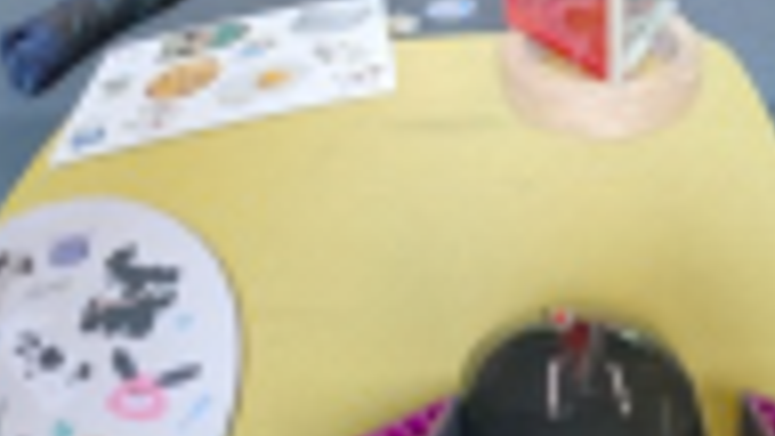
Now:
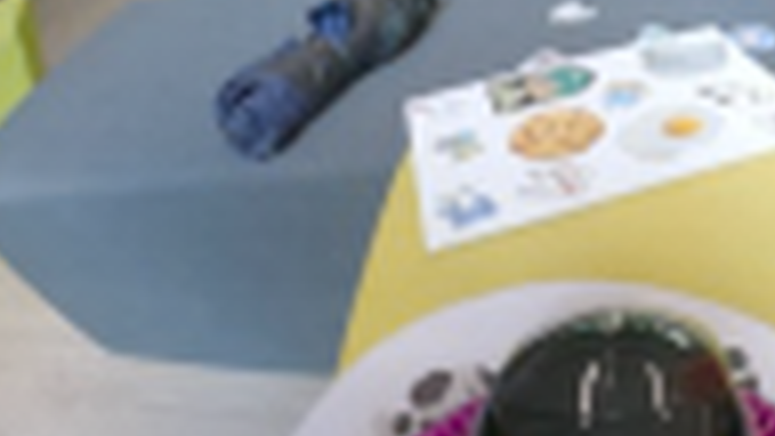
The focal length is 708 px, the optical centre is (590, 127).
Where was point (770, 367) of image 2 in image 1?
[191, 289]
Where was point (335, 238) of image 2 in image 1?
hidden
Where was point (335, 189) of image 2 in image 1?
hidden
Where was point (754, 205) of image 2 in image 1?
[278, 151]
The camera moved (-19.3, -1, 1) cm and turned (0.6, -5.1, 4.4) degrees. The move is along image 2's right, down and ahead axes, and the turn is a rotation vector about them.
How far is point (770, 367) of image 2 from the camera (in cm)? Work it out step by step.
Match in image 1: (191, 289)
Lens distortion: too large to triangulate
Estimated depth ≈ 23.9 cm
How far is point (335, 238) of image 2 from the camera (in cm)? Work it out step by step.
Match in image 1: hidden, so can't triangulate
Estimated depth ≈ 52.9 cm
